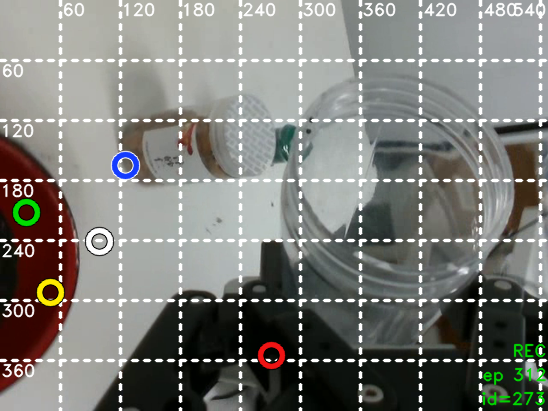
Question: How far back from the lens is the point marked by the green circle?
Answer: 33.3 centimetres

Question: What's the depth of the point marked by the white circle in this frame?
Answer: 42.2 centimetres

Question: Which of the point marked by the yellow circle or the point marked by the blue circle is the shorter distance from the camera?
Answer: the point marked by the yellow circle

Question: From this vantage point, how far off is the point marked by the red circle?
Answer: 12.4 centimetres

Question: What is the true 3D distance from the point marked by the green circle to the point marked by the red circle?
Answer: 26.4 centimetres

